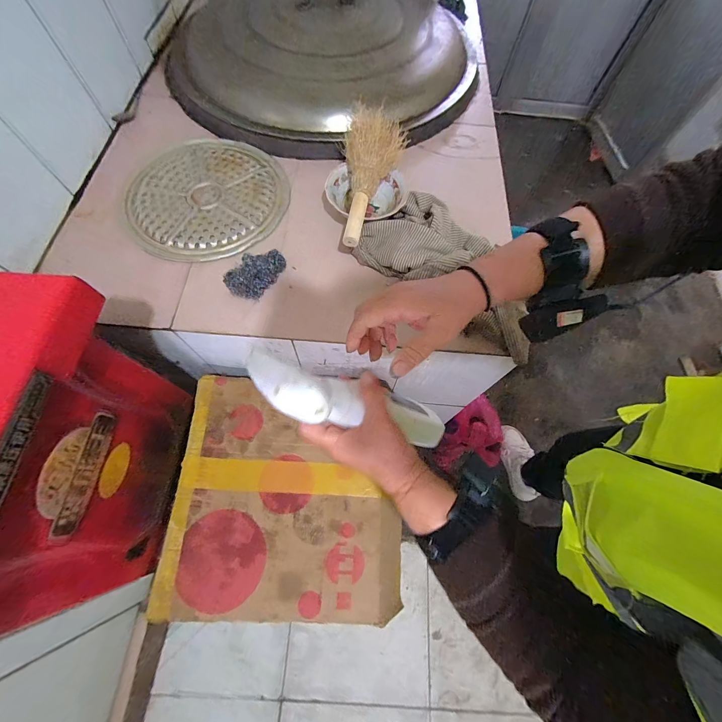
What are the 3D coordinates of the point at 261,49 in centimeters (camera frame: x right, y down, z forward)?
(-22.6, -70.5, 70.4)

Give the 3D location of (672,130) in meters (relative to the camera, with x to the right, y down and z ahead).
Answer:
(1.496, -1.105, 1.491)

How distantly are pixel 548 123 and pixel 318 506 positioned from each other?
266.1 cm

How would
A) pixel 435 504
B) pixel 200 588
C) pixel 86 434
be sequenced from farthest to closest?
pixel 200 588 > pixel 86 434 > pixel 435 504

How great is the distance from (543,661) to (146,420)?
52.8cm

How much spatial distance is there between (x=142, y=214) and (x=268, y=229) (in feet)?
0.79

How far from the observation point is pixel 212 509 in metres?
0.56

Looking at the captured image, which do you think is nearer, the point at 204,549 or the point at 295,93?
the point at 204,549

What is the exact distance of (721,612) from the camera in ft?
0.48

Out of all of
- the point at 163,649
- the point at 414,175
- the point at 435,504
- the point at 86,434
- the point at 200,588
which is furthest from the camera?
the point at 163,649

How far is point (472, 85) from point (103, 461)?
1107mm

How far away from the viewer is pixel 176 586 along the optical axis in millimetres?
508

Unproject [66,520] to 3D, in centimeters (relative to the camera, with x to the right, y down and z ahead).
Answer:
(-31.4, 17.0, 33.1)

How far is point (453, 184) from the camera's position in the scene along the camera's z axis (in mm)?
685

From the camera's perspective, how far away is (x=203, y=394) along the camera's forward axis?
618mm

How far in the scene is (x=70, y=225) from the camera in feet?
2.03

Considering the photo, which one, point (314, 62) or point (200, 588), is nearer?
point (200, 588)

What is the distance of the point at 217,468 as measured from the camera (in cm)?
58.1

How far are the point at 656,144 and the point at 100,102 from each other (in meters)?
2.26

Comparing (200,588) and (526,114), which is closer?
(200,588)

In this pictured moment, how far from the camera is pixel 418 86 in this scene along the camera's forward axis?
2.400 ft

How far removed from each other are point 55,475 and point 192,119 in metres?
0.80

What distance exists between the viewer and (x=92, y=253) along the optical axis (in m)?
0.60
